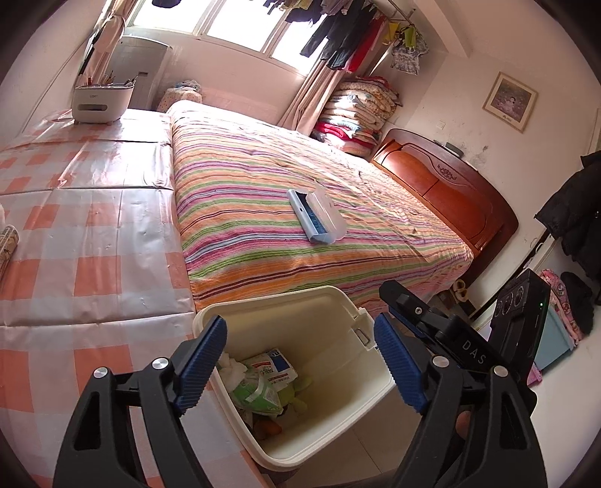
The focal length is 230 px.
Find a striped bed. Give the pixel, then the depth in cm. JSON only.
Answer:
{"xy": [301, 180], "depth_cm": 61.9}

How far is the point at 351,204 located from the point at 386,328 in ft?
2.098

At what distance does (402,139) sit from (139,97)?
258.4cm

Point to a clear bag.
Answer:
(255, 390)

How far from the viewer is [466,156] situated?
5.280ft

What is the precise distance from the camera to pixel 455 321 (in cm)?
11.6

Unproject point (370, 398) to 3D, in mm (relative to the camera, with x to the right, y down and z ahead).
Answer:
(84, 172, 228)

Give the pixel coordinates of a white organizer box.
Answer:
(101, 101)

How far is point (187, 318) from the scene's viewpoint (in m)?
0.196

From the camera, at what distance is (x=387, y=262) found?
529 millimetres

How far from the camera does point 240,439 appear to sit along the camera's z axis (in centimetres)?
13.2

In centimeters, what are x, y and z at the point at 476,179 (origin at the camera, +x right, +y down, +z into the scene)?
(157.3, -67.3, 153.0)

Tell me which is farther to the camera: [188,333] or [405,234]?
[405,234]

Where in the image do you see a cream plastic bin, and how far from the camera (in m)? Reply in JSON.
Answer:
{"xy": [338, 300], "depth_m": 0.326}

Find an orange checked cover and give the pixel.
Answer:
(75,225)

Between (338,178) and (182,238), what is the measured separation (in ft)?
2.359

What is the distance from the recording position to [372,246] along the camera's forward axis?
519 mm

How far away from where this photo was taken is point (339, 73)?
209.1 centimetres

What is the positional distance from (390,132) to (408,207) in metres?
1.472

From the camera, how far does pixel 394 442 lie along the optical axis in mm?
604

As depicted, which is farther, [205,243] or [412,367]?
[205,243]
